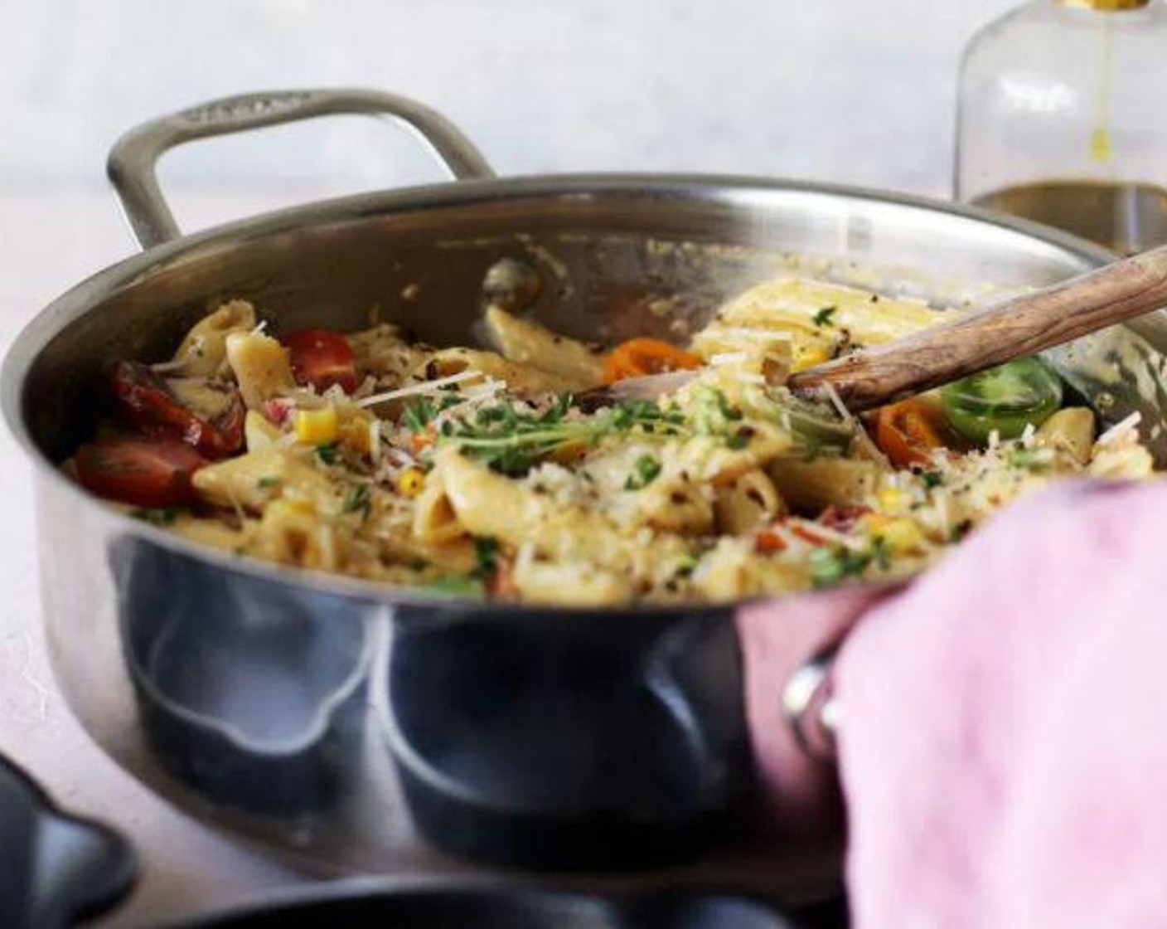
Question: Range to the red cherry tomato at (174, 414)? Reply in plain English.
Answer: The red cherry tomato at (174, 414) sits 86.6 cm from the camera.

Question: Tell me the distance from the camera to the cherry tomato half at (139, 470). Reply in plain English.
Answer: In this image, the depth of the cherry tomato half at (139, 470) is roughly 83.7 cm.

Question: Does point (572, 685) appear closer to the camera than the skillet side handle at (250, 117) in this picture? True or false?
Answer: true

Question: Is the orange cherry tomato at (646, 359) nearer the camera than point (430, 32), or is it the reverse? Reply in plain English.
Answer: Comparing the orange cherry tomato at (646, 359) with point (430, 32), the nearer to the camera is the orange cherry tomato at (646, 359).

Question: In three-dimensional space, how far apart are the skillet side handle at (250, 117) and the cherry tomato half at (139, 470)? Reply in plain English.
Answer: As the crow flies, the skillet side handle at (250, 117) to the cherry tomato half at (139, 470) is 13.0 cm.

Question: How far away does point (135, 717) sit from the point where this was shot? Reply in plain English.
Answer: Point (135, 717) lies at roughly 75.0 cm from the camera.

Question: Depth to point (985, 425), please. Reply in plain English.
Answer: The range from the camera to point (985, 425) is 90.4 cm.

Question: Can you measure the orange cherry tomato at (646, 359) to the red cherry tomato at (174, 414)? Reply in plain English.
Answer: Measured in 3D, the distance from the orange cherry tomato at (646, 359) to the red cherry tomato at (174, 414) is 14.9 cm.

